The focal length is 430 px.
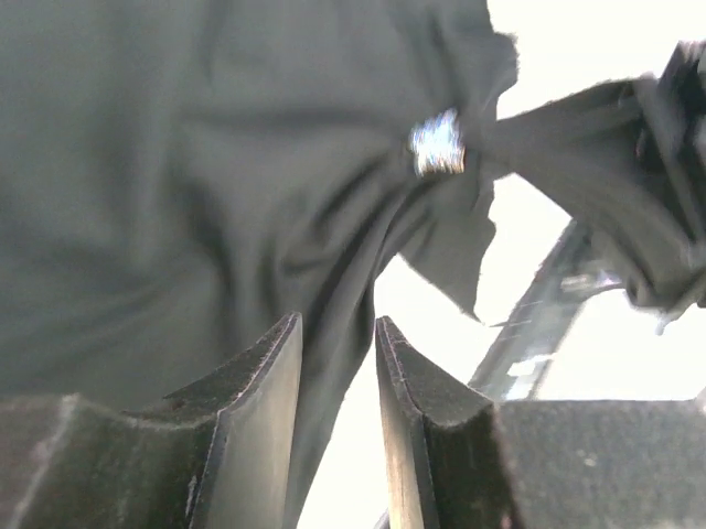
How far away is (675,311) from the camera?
179mm

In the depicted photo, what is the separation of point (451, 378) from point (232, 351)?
14.8cm

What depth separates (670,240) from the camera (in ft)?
0.53

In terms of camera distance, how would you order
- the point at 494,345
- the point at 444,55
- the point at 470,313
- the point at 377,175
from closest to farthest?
the point at 377,175 < the point at 444,55 < the point at 470,313 < the point at 494,345

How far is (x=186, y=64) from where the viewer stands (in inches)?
6.99

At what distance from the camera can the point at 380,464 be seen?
32.0 cm

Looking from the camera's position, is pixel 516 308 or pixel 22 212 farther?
pixel 516 308

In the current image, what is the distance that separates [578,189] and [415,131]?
0.13 meters

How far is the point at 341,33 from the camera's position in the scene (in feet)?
0.76

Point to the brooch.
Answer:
(439,142)

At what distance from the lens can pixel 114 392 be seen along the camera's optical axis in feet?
0.57

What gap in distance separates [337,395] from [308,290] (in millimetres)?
76

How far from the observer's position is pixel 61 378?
0.16 m

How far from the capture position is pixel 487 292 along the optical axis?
15.78 inches

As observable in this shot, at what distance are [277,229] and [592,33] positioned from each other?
483 millimetres

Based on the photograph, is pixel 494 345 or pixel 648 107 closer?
pixel 648 107

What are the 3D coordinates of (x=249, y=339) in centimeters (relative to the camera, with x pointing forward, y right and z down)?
(22.0, -5.4, 3.6)

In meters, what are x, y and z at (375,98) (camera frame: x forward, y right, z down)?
(0.259, 0.012, -0.103)
